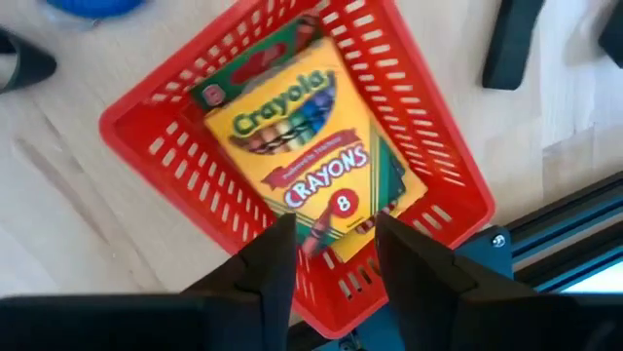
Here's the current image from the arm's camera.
The red basket near [206, 194] or the yellow crayon box near [311, 146]: which one is nearer the camera?
The red basket.
Is point [472, 172] at a shallower depth than point [597, 297]?
no
how far between point [472, 172] and point [553, 132]
Use cm.
roughly 13.2cm
